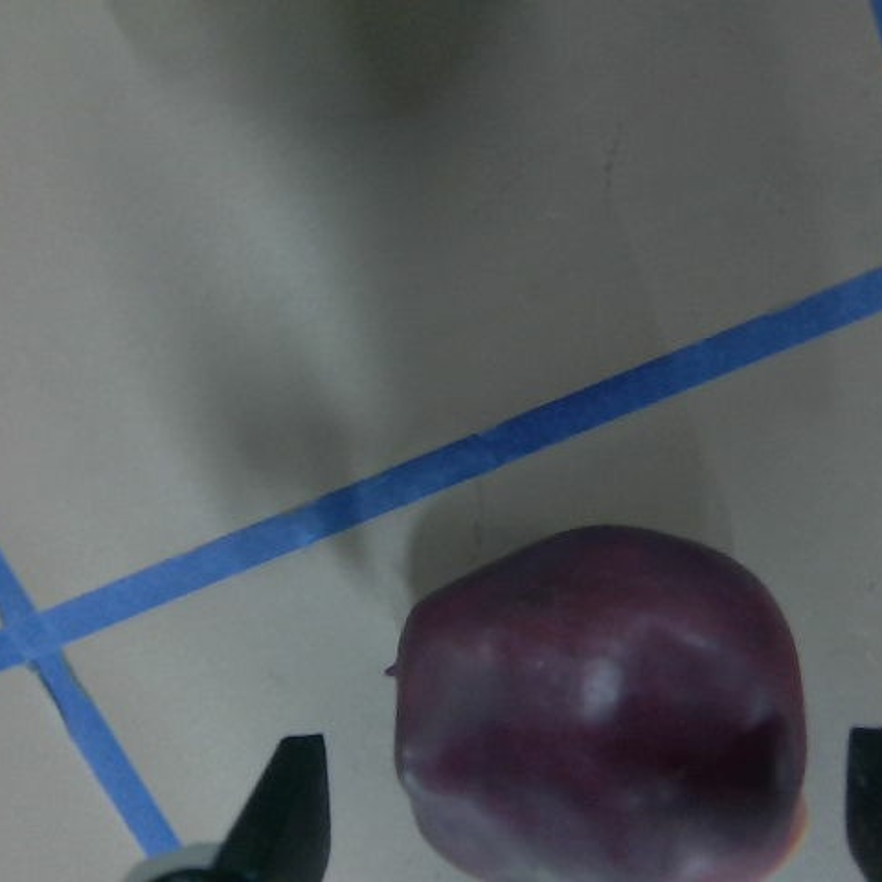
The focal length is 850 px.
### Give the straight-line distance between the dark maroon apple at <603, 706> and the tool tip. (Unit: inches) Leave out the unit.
0.5

